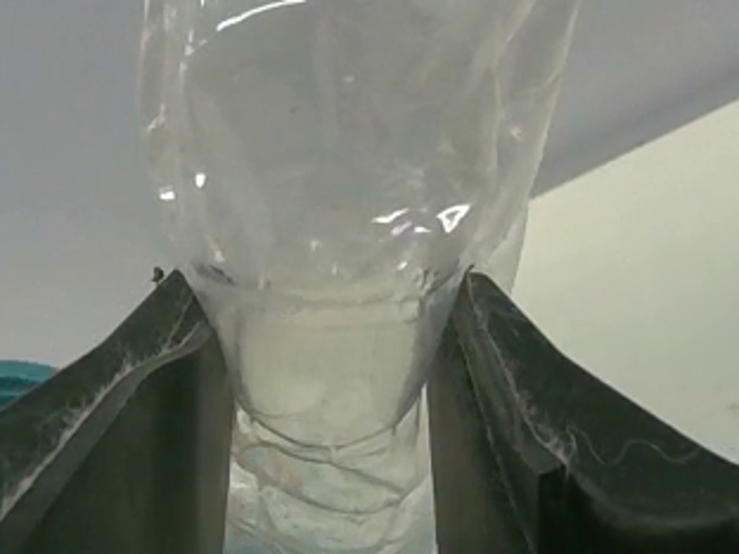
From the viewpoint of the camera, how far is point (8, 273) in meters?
0.605

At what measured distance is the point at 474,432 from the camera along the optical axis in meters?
0.110

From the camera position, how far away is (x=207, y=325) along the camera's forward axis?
0.410ft

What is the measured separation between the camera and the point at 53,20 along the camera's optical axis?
0.474m

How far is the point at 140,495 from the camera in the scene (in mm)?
89

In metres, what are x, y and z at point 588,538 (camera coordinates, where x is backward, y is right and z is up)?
(-0.065, 0.013, -0.016)

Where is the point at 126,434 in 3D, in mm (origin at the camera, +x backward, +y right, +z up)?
(-87, -20, -13)

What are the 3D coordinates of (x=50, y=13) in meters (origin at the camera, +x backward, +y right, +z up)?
(-0.471, -0.150, 0.124)

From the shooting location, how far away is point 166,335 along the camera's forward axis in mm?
114

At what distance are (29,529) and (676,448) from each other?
0.167ft

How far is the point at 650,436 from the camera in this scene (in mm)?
88

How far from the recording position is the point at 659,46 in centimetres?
54.3

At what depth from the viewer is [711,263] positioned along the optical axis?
52.8 cm
